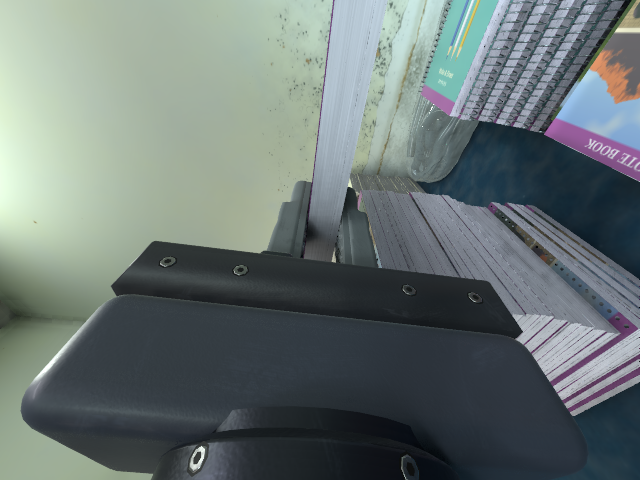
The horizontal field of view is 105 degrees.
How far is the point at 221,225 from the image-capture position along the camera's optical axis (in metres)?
1.299

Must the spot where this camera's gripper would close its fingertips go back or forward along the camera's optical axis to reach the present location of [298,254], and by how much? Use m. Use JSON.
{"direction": "back", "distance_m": 0.062}

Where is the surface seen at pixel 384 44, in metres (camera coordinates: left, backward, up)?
(-0.214, -0.814, 0.649)

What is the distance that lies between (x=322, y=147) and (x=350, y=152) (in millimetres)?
12

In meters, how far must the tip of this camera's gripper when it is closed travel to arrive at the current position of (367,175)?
0.964

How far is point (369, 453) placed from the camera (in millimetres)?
36

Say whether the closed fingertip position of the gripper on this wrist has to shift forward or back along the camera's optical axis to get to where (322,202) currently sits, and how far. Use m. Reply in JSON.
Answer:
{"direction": "back", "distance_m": 0.043}

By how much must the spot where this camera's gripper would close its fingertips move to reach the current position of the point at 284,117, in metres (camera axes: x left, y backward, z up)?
(0.142, -0.801, 0.453)

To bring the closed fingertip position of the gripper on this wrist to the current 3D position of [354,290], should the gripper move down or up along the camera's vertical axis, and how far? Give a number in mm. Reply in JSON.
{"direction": "down", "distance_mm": 43}

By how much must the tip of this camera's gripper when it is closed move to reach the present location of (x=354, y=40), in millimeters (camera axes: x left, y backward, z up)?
(-9, 80, 38)

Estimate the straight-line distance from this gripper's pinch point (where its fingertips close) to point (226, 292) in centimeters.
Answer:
10.9

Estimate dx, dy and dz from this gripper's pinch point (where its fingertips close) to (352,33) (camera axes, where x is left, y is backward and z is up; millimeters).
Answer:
(-8, 81, 40)

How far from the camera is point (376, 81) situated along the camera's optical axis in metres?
0.879

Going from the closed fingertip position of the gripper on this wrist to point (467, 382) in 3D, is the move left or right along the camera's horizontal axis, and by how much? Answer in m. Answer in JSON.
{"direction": "right", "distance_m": 0.030}

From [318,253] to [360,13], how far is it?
102 mm

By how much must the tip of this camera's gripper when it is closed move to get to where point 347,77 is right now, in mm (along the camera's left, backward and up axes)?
(-7, 74, 30)

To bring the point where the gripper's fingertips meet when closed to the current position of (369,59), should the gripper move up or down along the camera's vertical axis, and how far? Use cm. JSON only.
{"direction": "up", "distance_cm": 3.4}

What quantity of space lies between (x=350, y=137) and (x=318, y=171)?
20 mm

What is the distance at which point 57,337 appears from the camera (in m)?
1.810

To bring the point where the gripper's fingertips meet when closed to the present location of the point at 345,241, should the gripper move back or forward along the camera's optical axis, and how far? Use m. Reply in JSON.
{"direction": "back", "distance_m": 0.051}
